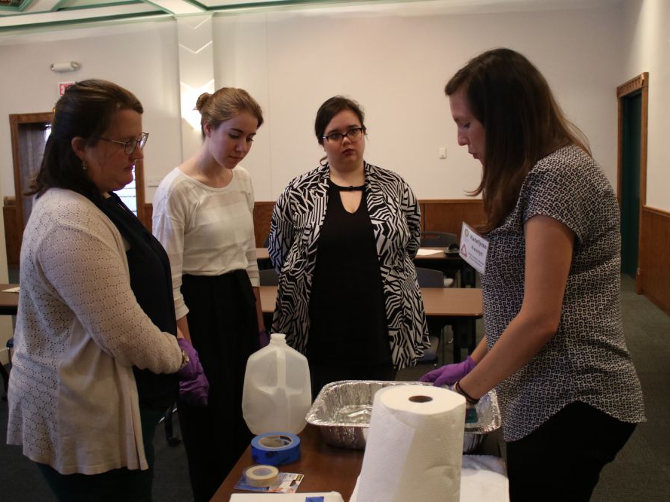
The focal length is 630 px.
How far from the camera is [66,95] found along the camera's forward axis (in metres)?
1.26

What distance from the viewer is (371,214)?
7.04 ft

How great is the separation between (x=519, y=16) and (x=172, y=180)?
5.96 meters

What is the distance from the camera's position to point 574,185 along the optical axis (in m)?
1.07

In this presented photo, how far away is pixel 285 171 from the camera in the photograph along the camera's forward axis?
746 cm

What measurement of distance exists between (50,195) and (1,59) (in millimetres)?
8145

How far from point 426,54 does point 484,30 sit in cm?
67

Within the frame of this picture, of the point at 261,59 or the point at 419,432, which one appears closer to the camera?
the point at 419,432

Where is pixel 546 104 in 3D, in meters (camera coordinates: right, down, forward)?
(0.38, -0.26, 1.13)

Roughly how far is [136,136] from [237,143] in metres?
0.65

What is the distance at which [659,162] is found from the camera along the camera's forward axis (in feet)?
18.5

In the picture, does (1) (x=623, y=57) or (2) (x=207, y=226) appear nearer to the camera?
(2) (x=207, y=226)

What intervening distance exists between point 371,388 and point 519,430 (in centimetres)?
46

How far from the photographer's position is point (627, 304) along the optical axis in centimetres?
565

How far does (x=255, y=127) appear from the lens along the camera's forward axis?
79.5 inches

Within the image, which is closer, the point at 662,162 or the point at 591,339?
the point at 591,339

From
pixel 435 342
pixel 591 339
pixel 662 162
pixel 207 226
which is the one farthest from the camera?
pixel 662 162

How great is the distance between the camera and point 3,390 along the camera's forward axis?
12.5 feet

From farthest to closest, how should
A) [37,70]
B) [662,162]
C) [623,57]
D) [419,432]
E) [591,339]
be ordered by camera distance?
[37,70] > [623,57] > [662,162] > [591,339] > [419,432]

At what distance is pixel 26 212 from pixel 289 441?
8391 millimetres

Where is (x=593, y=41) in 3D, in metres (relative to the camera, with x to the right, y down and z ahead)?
(2.74, -2.23, 6.72)

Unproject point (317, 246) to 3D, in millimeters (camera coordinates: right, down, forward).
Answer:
(-58, -15, 2111)

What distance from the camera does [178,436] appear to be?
3135 mm
